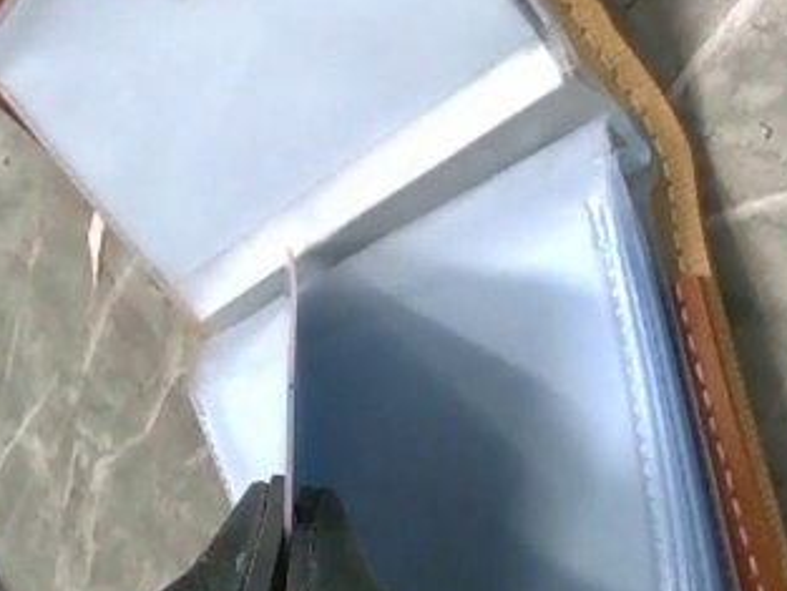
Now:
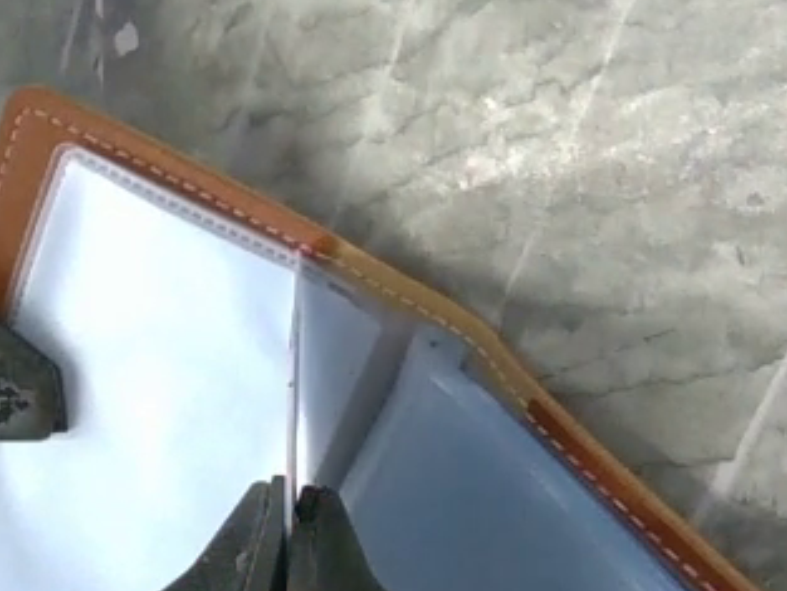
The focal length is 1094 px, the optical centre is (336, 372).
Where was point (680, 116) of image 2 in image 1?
out of view
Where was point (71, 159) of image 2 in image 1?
out of view
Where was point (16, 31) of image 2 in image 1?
out of view
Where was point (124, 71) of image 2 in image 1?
out of view
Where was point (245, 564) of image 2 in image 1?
on the gripper
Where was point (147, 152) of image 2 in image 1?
out of view
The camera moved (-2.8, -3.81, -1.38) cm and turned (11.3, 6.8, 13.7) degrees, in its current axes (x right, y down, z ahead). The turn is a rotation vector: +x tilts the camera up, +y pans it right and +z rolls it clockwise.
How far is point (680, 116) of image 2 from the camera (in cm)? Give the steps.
In image 1: out of view, so can't triangulate
Estimated depth ≈ 14.0 cm
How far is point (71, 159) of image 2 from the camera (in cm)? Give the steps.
In image 1: out of view, so can't triangulate
Estimated depth ≈ 17.4 cm
